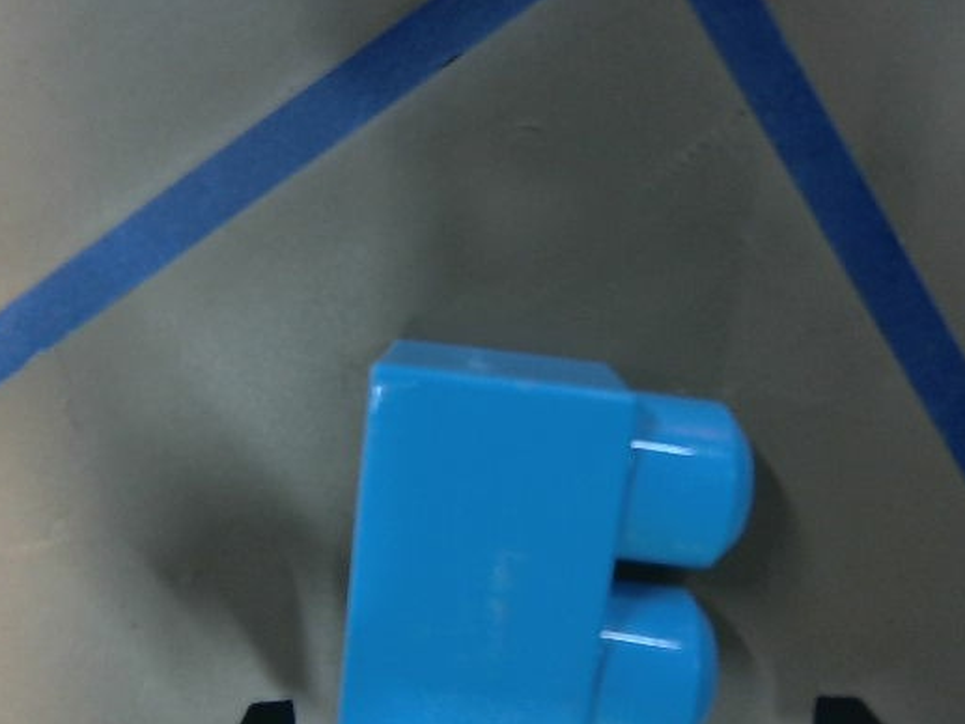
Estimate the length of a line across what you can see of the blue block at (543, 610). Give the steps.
Physical size ≈ 5.4 cm
Endpoints: (352, 592), (708, 626)
Size in pixels = √((708 − 352)² + (626 − 592)²) = 358 px
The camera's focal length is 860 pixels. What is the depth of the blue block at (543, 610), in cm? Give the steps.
Distance = focal length × physical size / size in pixels = 860 × 5.4 / 358 = 13.0 cm
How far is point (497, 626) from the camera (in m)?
0.123
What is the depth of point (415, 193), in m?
0.145
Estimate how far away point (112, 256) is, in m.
0.145
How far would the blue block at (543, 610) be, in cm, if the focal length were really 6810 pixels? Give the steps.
Distance = focal length × physical size / size in pixels = 6810 × 5.4 / 358 = 102.7 cm
